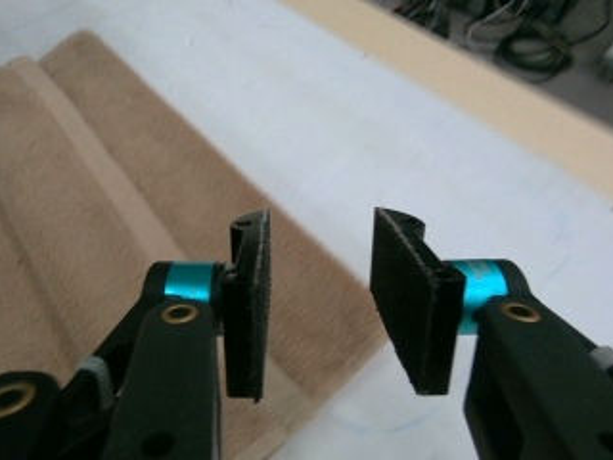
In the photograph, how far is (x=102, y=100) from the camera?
309 millimetres

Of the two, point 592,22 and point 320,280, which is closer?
point 320,280

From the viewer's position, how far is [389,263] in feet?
0.327

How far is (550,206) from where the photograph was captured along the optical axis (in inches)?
10.16

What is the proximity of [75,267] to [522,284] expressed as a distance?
228mm

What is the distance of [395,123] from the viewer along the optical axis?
295 millimetres

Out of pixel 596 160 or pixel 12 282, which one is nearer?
pixel 12 282

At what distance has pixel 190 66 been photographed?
32.8cm

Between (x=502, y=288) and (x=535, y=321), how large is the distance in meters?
0.011

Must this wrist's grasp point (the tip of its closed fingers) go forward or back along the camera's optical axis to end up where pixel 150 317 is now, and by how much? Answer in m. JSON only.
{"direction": "back", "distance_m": 0.043}

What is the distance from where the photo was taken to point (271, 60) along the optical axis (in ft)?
1.077

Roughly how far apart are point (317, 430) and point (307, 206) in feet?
0.412

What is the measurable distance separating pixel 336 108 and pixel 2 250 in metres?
0.237

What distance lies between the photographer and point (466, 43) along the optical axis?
4.324 ft

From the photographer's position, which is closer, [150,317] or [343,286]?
[150,317]

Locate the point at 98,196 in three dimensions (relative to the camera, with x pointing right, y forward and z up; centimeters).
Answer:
(-13.0, 25.1, 2.1)

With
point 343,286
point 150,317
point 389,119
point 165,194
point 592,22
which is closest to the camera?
point 150,317

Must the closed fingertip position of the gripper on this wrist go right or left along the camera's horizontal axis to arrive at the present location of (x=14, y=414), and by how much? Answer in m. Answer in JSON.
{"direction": "left", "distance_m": 0.039}

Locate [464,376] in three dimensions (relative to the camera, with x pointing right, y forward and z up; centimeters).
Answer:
(7.6, 20.5, -7.1)

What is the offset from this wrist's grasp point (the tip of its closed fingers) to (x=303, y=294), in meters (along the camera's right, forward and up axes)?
(-0.003, 0.109, -0.026)

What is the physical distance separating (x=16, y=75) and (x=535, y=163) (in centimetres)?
38.6

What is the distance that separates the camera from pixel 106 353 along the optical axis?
68 millimetres

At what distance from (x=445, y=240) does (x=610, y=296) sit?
85mm

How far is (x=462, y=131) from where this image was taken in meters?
0.292

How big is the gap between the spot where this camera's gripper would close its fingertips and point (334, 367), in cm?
11.0

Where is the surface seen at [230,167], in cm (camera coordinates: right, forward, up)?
(-5.0, 26.8, 4.1)

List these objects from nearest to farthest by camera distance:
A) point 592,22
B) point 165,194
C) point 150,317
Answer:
point 150,317, point 165,194, point 592,22
